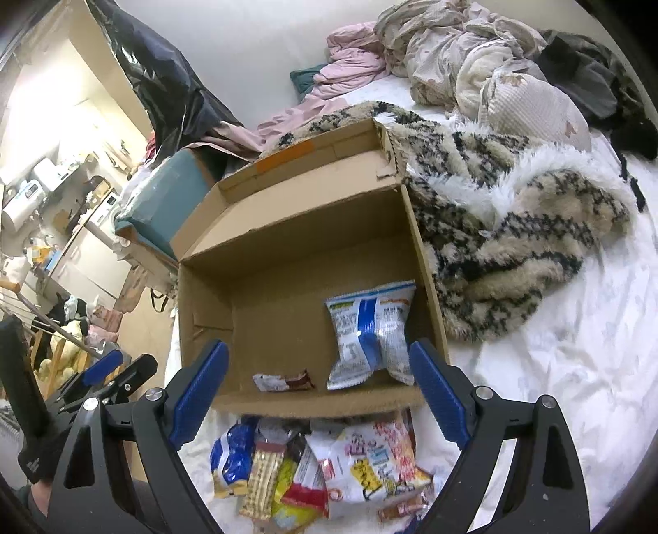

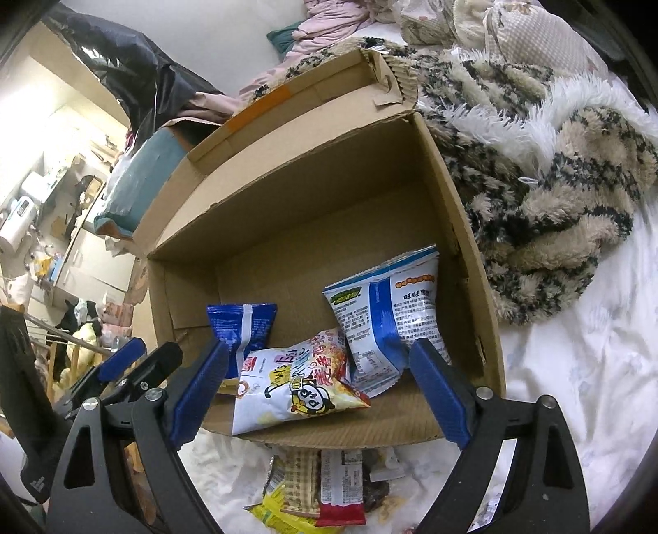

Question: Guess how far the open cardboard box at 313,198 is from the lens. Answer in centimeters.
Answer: 20.6 centimeters

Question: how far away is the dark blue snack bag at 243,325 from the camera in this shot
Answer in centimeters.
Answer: 24.7 centimeters

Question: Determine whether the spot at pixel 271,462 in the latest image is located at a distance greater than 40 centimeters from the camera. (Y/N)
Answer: N

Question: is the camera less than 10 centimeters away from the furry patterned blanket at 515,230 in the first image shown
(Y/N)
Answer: N

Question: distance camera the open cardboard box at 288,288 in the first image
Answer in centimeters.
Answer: 34.3 centimeters

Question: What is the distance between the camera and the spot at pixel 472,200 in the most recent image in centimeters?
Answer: 18.3 centimeters

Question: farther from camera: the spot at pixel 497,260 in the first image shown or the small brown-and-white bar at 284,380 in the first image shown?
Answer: the small brown-and-white bar at 284,380 in the first image shown

